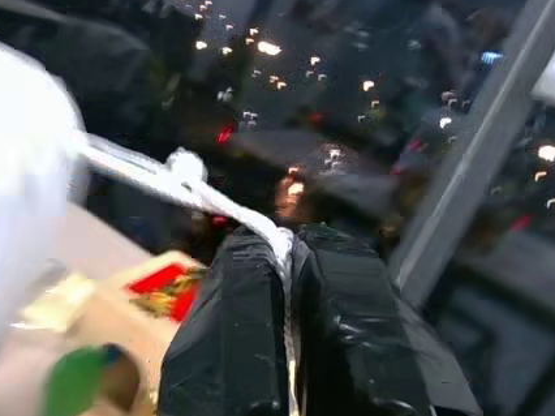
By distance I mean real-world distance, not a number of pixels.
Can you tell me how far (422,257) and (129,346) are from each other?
616 millimetres

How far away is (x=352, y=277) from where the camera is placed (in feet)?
0.242

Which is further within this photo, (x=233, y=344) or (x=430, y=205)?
(x=430, y=205)

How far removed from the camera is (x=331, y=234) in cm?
8.8

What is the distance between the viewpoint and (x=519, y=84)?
82.1cm

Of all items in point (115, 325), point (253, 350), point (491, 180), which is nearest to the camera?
point (253, 350)

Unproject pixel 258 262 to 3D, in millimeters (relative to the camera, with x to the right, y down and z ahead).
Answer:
(-3, 8, 79)

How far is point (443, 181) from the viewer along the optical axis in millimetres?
912

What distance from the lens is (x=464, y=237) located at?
0.921 metres

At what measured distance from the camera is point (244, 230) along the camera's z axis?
0.095 m

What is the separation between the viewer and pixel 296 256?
0.279ft

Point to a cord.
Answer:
[150,168]

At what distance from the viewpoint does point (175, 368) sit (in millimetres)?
60

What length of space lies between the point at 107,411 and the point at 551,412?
846 mm

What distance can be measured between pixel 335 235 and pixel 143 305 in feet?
1.169

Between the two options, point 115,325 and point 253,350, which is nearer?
point 253,350

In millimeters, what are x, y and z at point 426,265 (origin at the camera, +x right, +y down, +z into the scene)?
(249, 96, 900)
